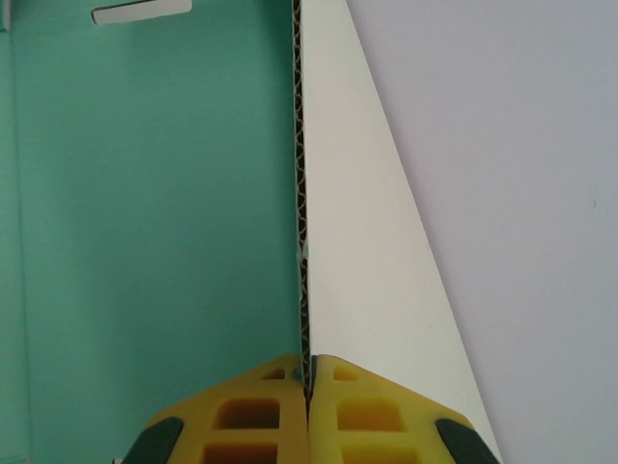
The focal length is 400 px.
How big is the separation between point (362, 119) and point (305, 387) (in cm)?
40.0

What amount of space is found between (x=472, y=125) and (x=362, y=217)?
6.88 inches

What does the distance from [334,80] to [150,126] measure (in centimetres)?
32.6

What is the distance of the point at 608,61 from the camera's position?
0.357 m

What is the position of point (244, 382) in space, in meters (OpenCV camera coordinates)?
(-0.013, 0.030, 0.078)

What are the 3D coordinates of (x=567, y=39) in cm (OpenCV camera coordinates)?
(24.7, -18.4, 37.2)

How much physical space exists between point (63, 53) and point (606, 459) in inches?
22.49

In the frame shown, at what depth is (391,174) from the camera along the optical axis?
0.458 metres

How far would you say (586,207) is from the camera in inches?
15.08

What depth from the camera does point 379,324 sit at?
1.161 ft

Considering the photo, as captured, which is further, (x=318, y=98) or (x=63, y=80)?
(x=318, y=98)

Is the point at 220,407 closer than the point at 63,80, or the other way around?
the point at 220,407

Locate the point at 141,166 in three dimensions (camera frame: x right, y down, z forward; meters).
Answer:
(-0.052, -0.020, 0.122)

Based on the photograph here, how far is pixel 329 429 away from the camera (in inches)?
2.49

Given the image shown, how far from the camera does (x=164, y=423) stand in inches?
2.55

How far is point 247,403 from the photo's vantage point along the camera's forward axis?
0.073 m

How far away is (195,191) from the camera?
12.3cm

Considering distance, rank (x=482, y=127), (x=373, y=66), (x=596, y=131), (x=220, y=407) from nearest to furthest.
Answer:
(x=220, y=407), (x=596, y=131), (x=482, y=127), (x=373, y=66)

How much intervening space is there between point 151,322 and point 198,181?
0.045 meters

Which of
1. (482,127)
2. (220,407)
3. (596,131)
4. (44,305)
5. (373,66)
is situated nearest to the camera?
(220,407)

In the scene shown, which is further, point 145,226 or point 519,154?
point 519,154

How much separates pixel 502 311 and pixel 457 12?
0.337m

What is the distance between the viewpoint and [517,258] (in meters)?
0.430
